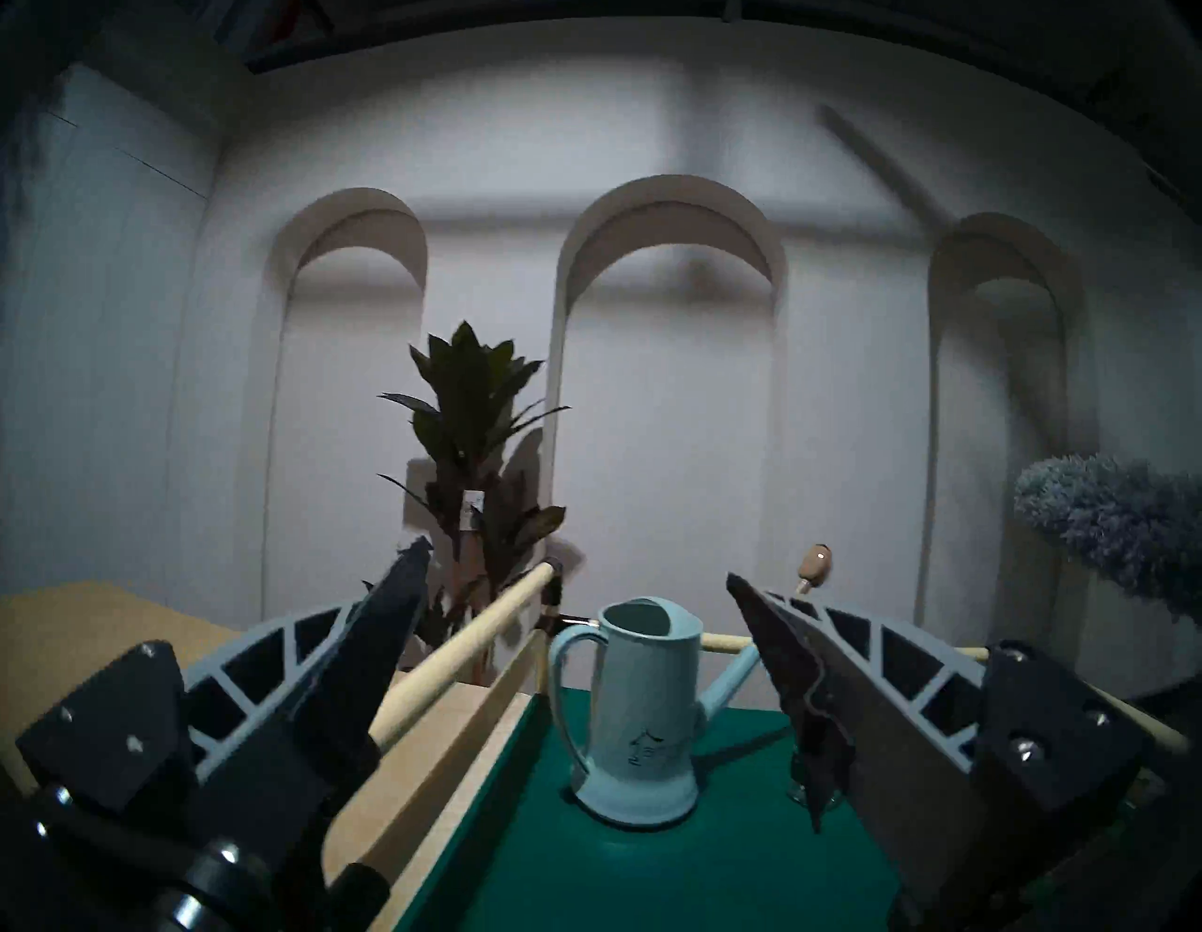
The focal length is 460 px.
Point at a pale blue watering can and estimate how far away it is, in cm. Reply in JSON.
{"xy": [632, 774], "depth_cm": 43.1}
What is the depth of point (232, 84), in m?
1.653
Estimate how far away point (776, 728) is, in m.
0.626
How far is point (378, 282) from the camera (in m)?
1.856
